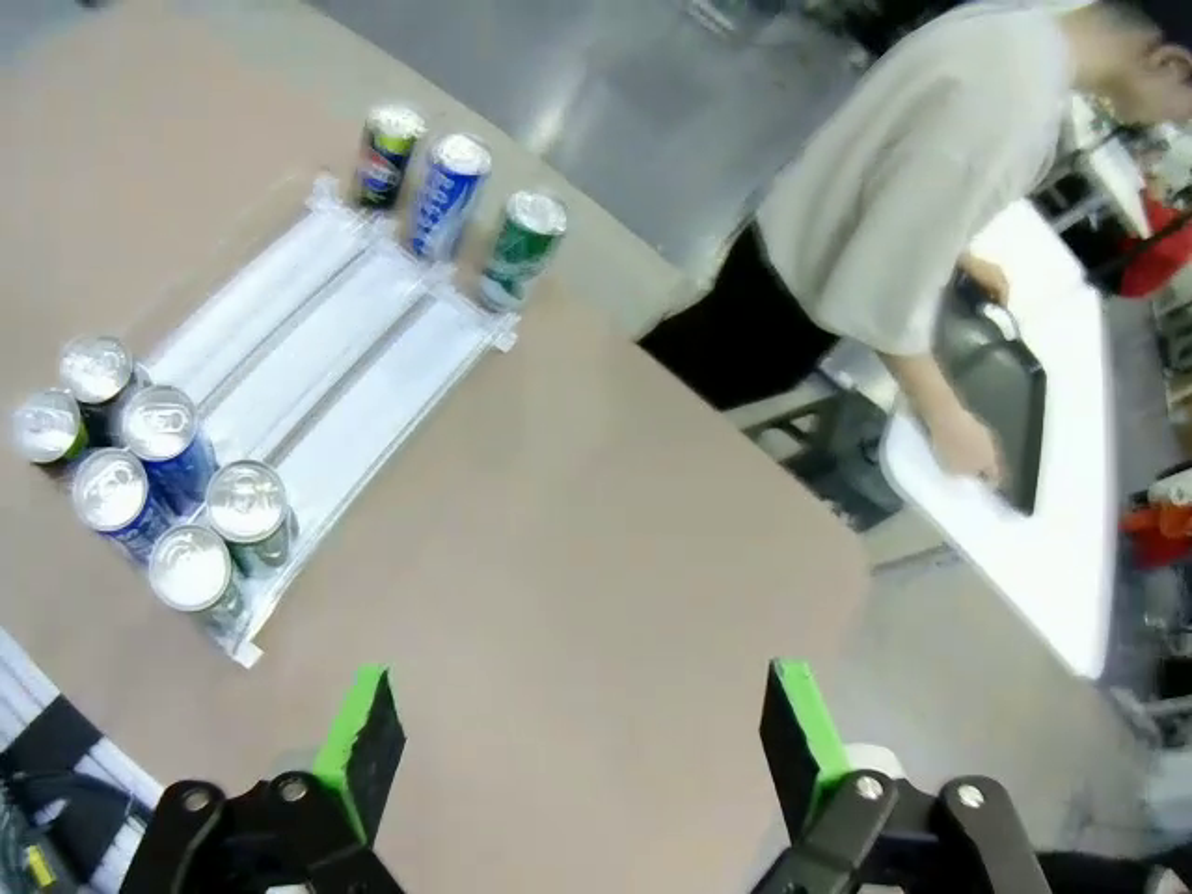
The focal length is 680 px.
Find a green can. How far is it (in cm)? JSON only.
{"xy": [535, 215], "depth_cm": 53.6}
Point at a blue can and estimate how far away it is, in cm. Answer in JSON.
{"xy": [162, 436], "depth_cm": 35.3}
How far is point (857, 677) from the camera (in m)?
1.729
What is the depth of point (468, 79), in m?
1.915
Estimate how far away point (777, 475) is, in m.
0.710
